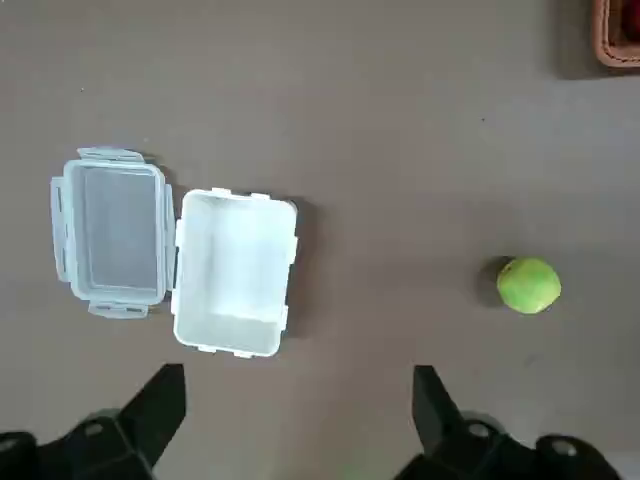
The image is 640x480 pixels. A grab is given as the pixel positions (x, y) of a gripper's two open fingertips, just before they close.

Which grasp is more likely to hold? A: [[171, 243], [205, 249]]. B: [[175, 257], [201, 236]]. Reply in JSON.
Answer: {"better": "A", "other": "off_balance"}

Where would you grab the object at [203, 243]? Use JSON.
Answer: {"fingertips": [[270, 272], [304, 273]]}

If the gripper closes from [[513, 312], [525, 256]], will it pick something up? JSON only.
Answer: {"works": true}

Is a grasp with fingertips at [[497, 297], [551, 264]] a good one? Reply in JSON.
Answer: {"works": true}

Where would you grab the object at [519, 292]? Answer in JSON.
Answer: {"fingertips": [[508, 309], [544, 259]]}

